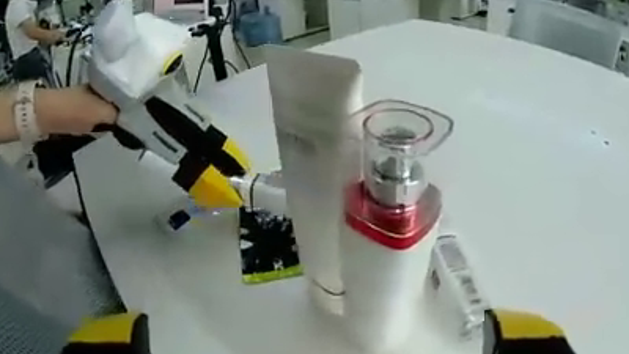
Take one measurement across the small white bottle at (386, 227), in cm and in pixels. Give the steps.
True size: about 4.2 cm
Edges: (343, 221), (435, 234)
Apparent size = sqrt((435 - 343)^2 + (234 - 221)^2) = 93 px
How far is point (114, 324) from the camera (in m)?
0.09
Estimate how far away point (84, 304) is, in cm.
24.1
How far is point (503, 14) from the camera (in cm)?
183.7
